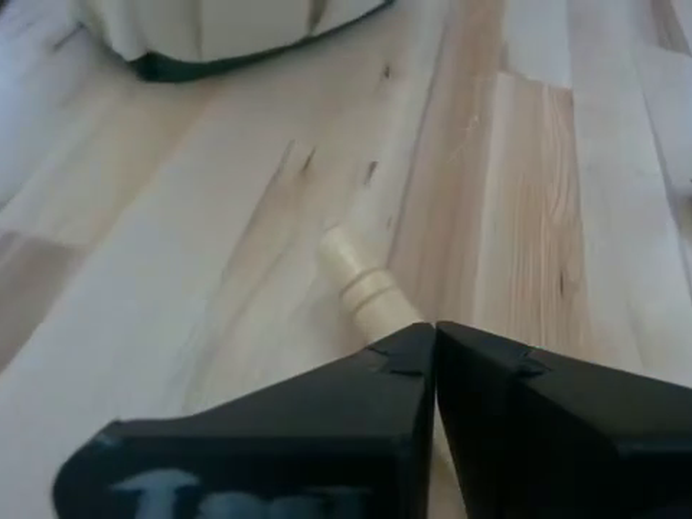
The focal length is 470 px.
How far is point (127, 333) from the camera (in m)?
0.14
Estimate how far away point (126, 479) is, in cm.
3.5
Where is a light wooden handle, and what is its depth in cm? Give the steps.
Location: (375, 302)
Edge pixels: (342, 300), (383, 269)
Size in pixels = √((383 - 342)² + (300 - 269)²) = 51 px
Physical size ≈ 1.7 cm
Depth = focal length × physical size / size in pixels = 470 × 1.7 / 51 = 15.7 cm
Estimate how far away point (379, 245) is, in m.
0.18
